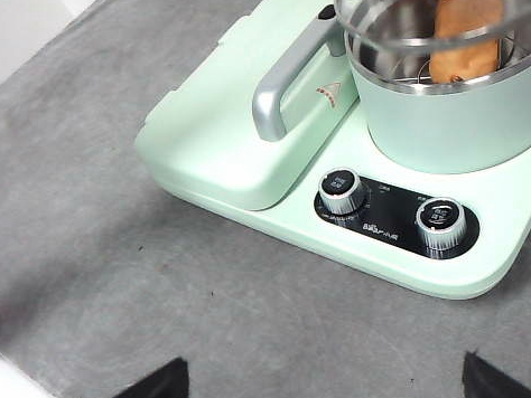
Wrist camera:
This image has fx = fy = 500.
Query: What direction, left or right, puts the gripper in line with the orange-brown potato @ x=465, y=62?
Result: right
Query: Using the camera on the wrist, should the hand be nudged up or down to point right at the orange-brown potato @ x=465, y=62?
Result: up
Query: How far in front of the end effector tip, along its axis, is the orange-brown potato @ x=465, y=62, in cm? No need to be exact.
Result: 28
